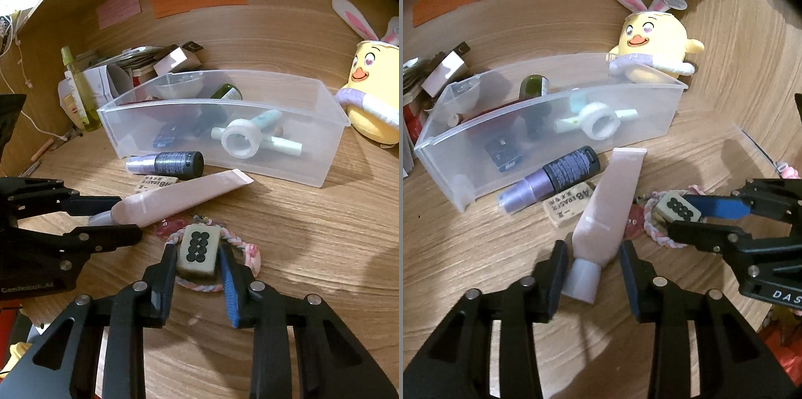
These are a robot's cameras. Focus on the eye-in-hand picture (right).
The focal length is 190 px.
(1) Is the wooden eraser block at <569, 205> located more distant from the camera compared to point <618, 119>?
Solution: No
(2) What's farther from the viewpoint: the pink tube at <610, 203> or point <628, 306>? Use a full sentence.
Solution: Comparing point <628, 306> and the pink tube at <610, 203>, the more distant object is the pink tube at <610, 203>.
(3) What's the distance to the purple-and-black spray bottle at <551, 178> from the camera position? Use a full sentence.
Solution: Looking through the camera, the purple-and-black spray bottle at <551, 178> is about 139 mm away.
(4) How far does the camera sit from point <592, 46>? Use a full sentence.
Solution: The distance between the camera and point <592, 46> comes out to 313 mm.
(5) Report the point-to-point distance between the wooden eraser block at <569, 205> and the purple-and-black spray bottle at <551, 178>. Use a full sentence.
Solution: A straight line from the wooden eraser block at <569, 205> to the purple-and-black spray bottle at <551, 178> would be 25 mm long.
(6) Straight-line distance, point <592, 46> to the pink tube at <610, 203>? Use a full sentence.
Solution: A straight line from point <592, 46> to the pink tube at <610, 203> would be 381 mm long.
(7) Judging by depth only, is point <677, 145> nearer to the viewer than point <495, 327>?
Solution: No
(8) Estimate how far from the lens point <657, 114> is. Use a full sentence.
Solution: In camera coordinates, point <657, 114> has a depth of 187 mm.
